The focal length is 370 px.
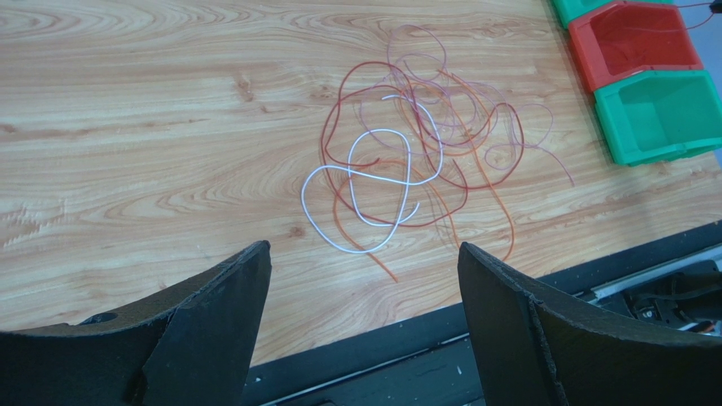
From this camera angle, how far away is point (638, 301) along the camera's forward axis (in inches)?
19.14

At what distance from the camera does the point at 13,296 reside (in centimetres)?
29.5

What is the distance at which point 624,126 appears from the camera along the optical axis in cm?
52.7

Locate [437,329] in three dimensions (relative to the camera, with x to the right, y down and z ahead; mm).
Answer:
(79, 136, 404)

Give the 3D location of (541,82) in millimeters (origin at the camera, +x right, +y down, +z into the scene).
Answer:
(269, -190, 557)

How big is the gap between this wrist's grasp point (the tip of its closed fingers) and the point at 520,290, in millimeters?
70

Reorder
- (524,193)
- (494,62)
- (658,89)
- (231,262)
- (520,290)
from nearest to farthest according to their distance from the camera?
1. (520,290)
2. (231,262)
3. (524,193)
4. (494,62)
5. (658,89)

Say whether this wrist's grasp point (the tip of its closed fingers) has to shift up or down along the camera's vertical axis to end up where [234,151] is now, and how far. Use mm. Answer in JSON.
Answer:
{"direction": "up", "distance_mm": 76}

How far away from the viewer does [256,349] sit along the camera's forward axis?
0.340m

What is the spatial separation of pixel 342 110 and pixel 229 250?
205mm

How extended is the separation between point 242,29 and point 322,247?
270 mm

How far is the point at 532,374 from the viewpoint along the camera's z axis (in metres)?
0.082

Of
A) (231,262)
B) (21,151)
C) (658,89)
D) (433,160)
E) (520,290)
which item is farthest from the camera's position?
(658,89)

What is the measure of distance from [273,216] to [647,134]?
24.39 inches

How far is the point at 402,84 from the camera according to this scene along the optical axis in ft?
1.552

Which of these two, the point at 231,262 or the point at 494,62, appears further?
the point at 494,62

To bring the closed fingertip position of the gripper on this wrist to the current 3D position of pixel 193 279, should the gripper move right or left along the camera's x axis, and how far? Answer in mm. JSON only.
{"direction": "left", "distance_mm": 47}

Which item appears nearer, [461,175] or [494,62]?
[461,175]

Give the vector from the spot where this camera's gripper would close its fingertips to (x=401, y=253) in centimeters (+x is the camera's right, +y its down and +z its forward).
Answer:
(4.1, 3.4, 26.1)

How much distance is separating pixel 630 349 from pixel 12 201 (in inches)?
16.91

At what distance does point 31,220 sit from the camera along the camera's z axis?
311 millimetres

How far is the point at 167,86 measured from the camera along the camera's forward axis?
378 mm

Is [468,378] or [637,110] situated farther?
[637,110]

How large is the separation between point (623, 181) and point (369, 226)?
1.389 ft

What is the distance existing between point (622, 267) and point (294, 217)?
0.463 m

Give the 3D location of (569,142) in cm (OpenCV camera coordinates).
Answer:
(30.3, -9.5, 54.1)

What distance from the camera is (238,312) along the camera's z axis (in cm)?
11.0
